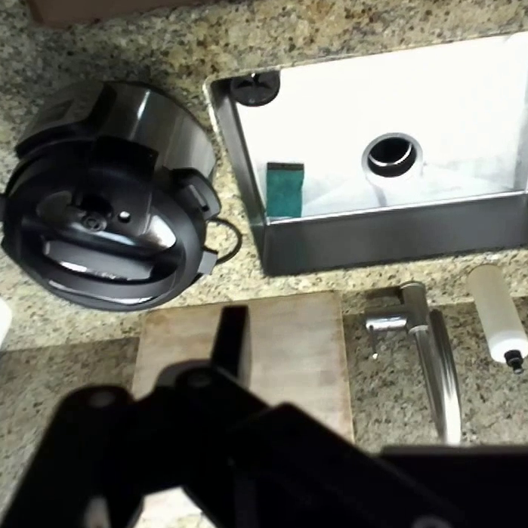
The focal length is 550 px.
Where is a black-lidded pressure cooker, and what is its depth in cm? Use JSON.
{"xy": [106, 204], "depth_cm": 57.7}
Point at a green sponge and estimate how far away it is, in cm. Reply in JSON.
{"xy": [285, 189], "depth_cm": 96.9}
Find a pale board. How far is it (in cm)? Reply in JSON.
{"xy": [297, 331], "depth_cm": 97.5}
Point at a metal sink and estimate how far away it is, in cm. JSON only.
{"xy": [409, 234], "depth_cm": 98.6}
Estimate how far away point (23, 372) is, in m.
1.098
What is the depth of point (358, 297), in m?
1.035
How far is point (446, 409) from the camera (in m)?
0.819
